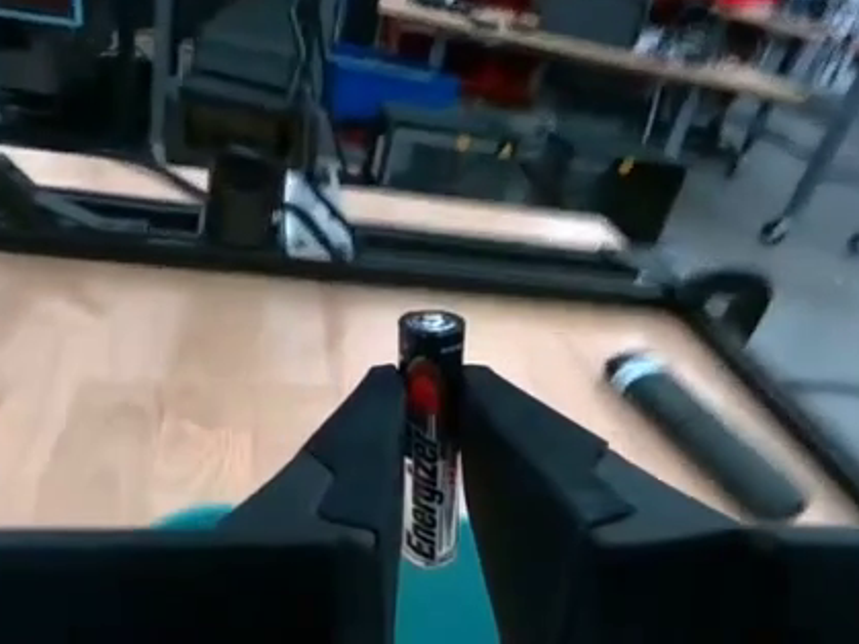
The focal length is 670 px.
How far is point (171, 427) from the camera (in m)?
0.341
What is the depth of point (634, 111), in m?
3.027
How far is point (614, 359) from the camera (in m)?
0.455
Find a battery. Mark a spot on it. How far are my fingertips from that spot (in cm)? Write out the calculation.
Where the fingertips would meet: at (431, 393), depth: about 10.9 cm
Battery: at (429, 417), depth: about 10.3 cm
Ahead = object depth - fingertip depth = 10.3 - 10.9 = -0.6 cm
Right of the fingertips: about -0.1 cm
Down from the fingertips: about 0.3 cm
Total distance = sqrt(ahead^2 + right^2 + down^2) = sqrt((-0.6)^2 + (-0.1)^2 + 0.3^2) = 0.7 cm
